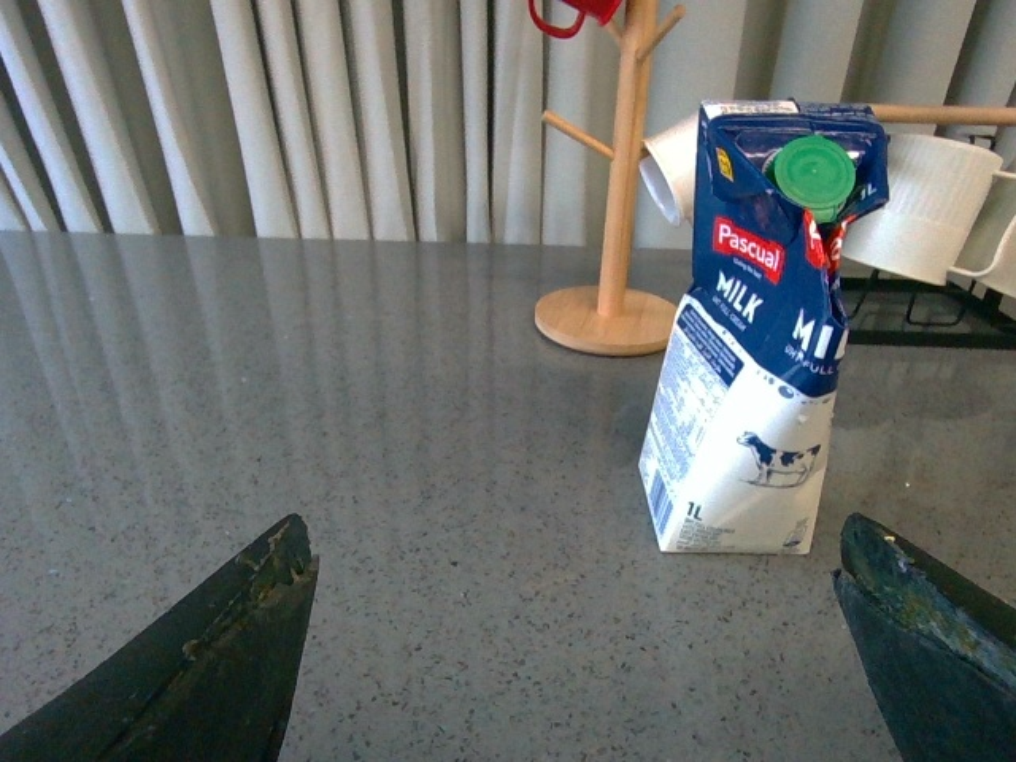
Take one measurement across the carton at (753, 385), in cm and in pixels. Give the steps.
Physical size ≈ 19.8 cm
Edges: (725, 551), (802, 104)
Apparent size = √((802 - 725)² + (551 - 104)²) = 454 px
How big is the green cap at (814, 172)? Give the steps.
Physical size ≈ 2.9 cm
Edges: (784, 147), (845, 198)
Apparent size = √((845 - 784)² + (198 - 147)²) = 80 px
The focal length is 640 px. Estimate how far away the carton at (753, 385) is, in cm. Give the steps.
Depth = focal length × physical size / apparent size = 640 × 19.8 / 454 = 27.9 cm
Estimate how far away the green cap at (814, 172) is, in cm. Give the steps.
Depth = focal length × physical size / apparent size = 640 × 2.9 / 80 = 23.2 cm
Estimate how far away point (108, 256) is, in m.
0.666
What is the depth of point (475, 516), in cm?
32.6
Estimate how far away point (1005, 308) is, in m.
0.556
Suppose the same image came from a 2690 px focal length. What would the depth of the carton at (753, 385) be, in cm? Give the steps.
Depth = focal length × physical size / apparent size = 2690 × 19.8 / 454 = 117.3 cm
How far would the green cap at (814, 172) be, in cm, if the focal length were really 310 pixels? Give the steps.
Depth = focal length × physical size / apparent size = 310 × 2.9 / 80 = 11.2 cm
